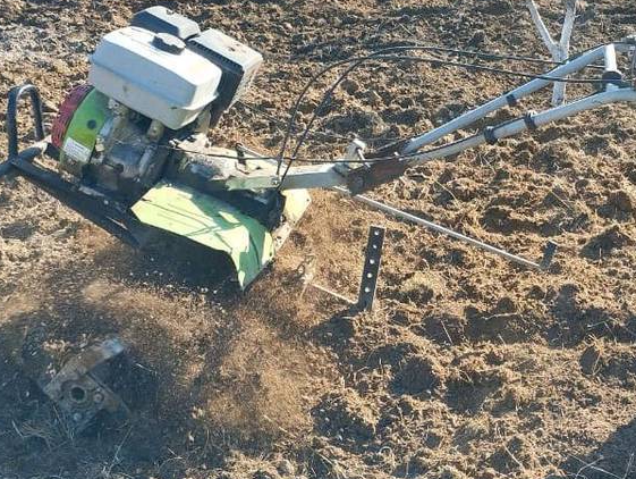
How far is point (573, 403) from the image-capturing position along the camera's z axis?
3909 mm

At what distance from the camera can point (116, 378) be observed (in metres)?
4.09

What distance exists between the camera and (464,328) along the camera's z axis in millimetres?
4332

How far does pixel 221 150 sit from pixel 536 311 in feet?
4.22

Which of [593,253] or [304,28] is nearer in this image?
[593,253]

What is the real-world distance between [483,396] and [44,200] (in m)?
2.20

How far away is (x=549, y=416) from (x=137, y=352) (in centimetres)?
141

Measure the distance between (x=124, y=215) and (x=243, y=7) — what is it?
11.2 ft

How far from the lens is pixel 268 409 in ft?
13.1

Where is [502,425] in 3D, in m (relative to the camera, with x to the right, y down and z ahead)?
(0.60, 0.60, 3.86)

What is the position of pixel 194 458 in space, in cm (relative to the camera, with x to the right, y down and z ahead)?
(-39, 69, 387)

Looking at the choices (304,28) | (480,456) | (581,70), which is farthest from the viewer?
(304,28)

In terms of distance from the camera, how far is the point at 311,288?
4444 mm

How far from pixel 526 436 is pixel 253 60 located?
62.7 inches

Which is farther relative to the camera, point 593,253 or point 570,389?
point 593,253

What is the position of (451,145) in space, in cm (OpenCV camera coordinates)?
(44, -31, 390)

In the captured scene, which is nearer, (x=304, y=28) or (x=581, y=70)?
(x=581, y=70)

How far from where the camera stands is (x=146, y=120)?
13.5ft

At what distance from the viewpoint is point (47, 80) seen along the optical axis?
253 inches

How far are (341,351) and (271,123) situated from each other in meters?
1.96

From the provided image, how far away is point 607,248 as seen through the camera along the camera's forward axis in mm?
4732

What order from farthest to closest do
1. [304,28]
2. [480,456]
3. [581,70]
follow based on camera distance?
[304,28]
[581,70]
[480,456]

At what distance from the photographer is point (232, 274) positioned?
4122 mm
